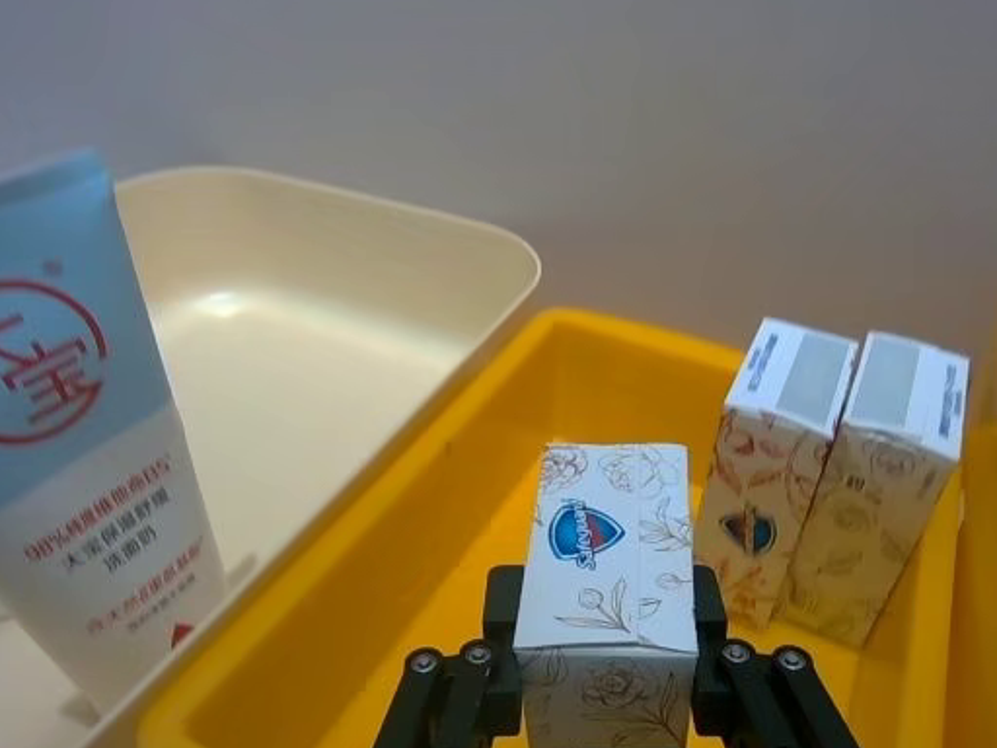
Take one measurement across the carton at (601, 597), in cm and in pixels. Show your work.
True size ≈ 3.4 cm
Opposite edges: (520, 602), (691, 593)
Size in pixels = sqrt((691 - 520)^2 + (602 - 593)^2) = 171 px
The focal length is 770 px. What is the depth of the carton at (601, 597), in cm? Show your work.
Distance from the camera = focal length * true size / size in pixels = 770 * 3.4 / 171 = 15.3 cm
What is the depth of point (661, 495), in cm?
16.8
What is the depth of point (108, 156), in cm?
47.2
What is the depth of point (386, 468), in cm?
25.3
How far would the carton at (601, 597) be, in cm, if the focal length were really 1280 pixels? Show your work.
Distance from the camera = focal length * true size / size in pixels = 1280 * 3.4 / 171 = 25.5 cm
